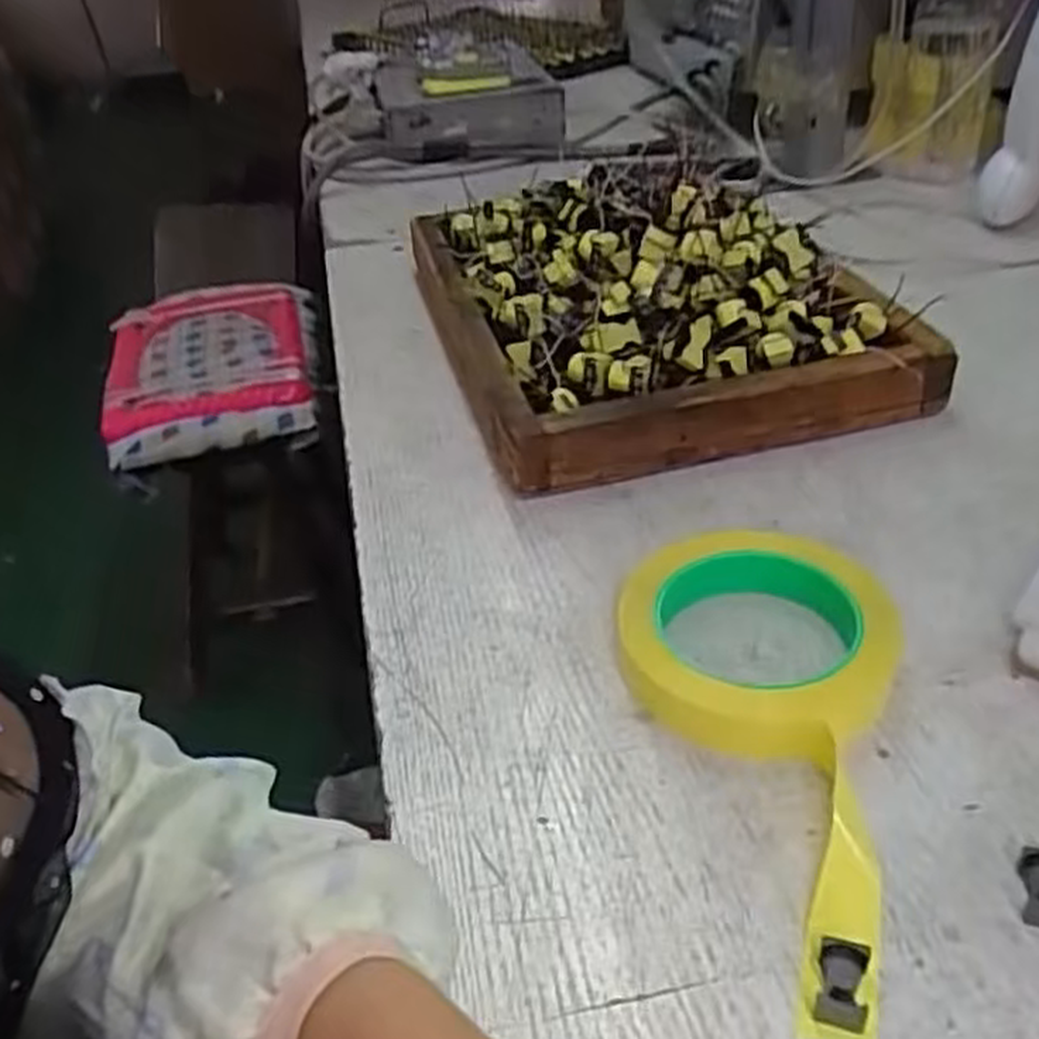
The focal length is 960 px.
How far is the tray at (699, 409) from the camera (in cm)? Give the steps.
Edge pixels: (413, 277), (951, 392)
True size ~ 34.8 cm
Size in pixels = sqrt((951 - 413)**2 + (392 - 277)**2) = 550 px
Depth = focal length * true size / size in pixels = 960 * 34.8 / 550 = 60.7 cm
